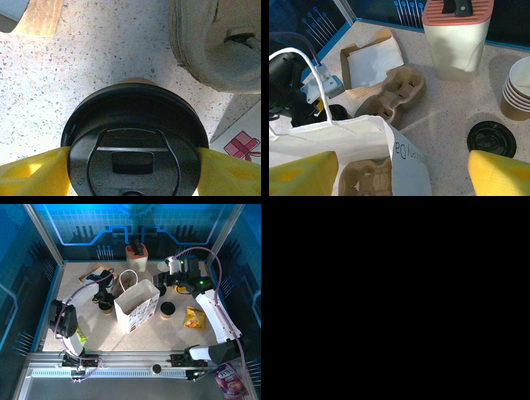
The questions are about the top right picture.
range to the pulp cup carrier located at x=364, y=179 from gripper tips: 36.3 centimeters.
range to the knife block located at x=457, y=37 from gripper tips: 29.9 centimeters.
range to the loose black lid located at x=491, y=139 from gripper tips: 32.4 centimeters.
